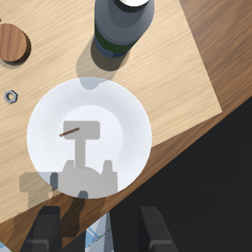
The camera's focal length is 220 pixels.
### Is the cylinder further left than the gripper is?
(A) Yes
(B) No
A

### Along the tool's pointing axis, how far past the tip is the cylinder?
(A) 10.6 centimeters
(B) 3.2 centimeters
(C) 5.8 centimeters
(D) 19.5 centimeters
D

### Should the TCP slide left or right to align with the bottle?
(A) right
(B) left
A

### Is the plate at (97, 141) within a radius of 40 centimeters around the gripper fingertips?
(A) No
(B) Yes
B

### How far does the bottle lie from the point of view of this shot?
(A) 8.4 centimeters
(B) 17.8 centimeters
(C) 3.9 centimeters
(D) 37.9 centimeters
B

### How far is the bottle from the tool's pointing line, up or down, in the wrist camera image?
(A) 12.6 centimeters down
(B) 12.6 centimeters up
B

